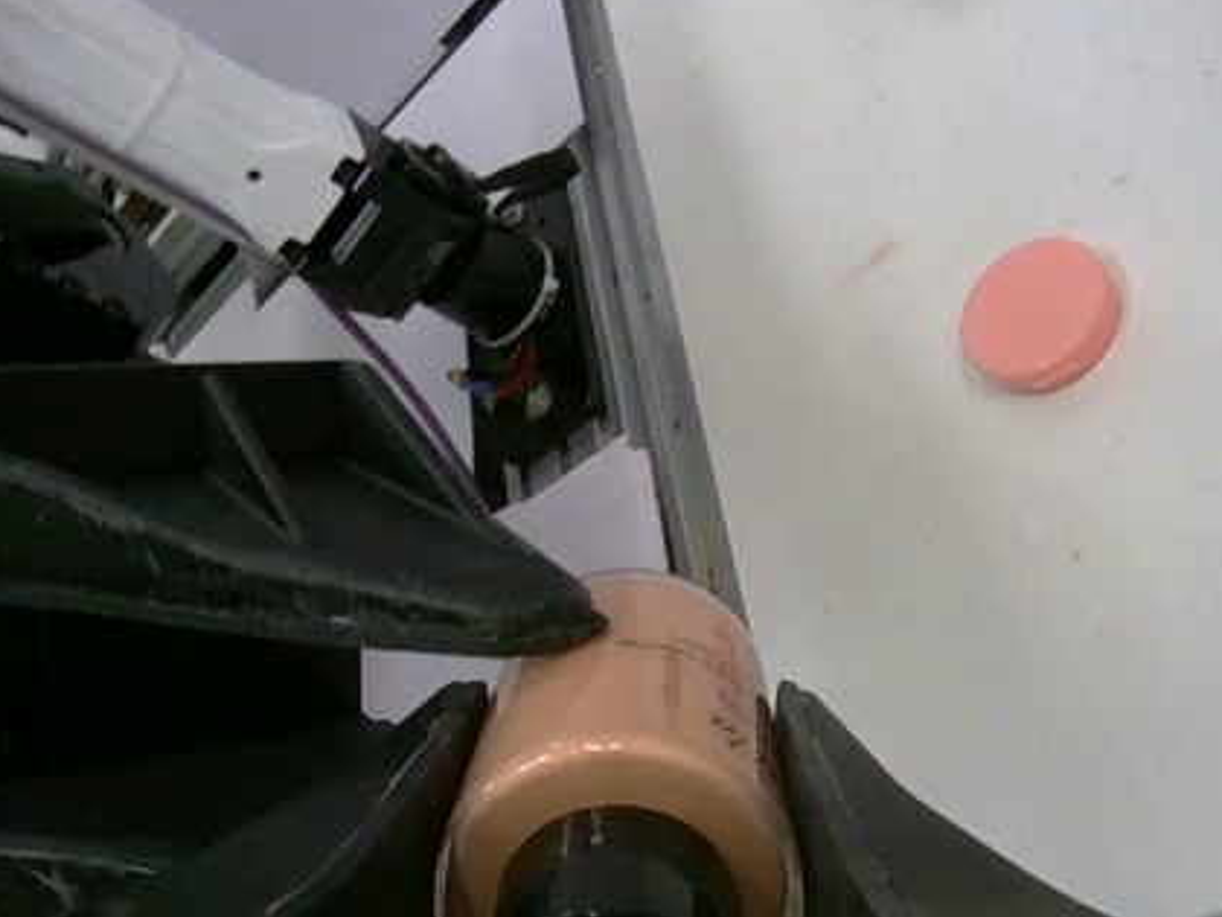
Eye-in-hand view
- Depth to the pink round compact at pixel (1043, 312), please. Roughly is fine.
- around 16in
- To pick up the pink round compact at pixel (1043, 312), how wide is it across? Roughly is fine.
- around 2in
